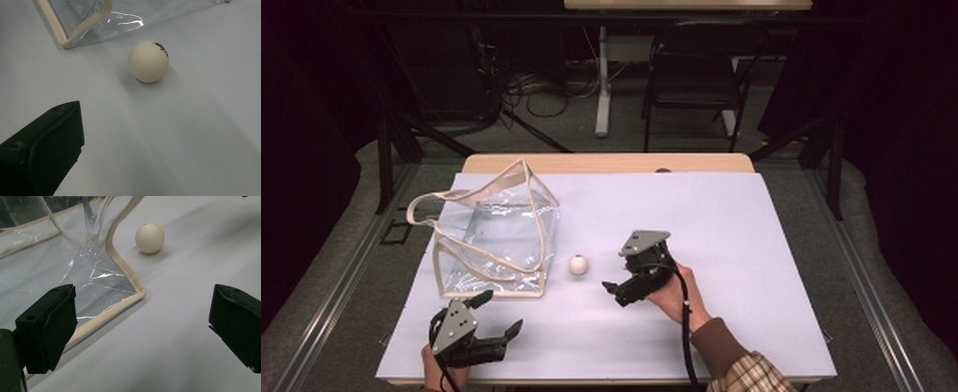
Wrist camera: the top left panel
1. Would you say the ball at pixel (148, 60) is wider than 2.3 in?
No.
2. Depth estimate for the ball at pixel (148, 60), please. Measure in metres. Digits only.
0.170
